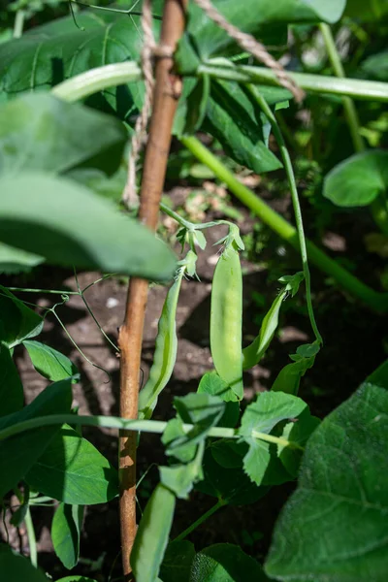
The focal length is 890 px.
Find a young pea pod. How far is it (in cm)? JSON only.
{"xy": [164, 343], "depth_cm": 42.0}
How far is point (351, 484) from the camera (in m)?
0.355
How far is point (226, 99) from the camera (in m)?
0.382
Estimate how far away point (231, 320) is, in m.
0.431
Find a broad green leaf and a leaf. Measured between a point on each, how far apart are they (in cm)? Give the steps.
Broad green leaf: at (265, 423), depth: about 38.4 cm
Leaf: at (238, 127), depth: about 39.8 cm
Offset in the image plane: about 13.1 cm
Depth offset = 39.8 - 38.4 = 1.4 cm
Total distance = sqrt(offset in the image plane^2 + depth offset^2) = sqrt(13.1^2 + 1.4^2) = 13.2 cm
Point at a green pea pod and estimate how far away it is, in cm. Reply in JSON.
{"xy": [228, 319], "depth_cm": 43.1}
